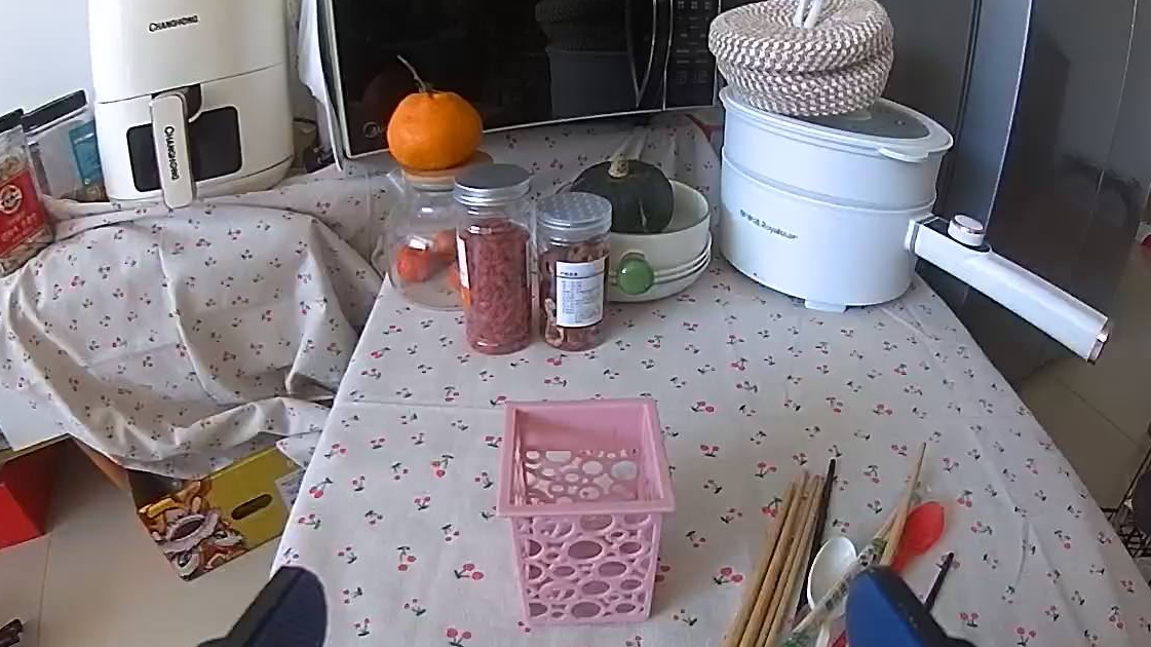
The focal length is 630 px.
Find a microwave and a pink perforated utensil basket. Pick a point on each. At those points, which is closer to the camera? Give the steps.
Microwave: pixel (550, 12), depth ≈ 57.8 cm
Pink perforated utensil basket: pixel (568, 531), depth ≈ 27.8 cm
Depths: 27.8 < 57.8
Closer to the camera: pink perforated utensil basket
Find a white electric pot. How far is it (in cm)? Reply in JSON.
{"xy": [825, 206], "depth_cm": 50.4}
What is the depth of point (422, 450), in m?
0.432
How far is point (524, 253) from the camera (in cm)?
47.4
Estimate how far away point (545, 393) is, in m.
0.481
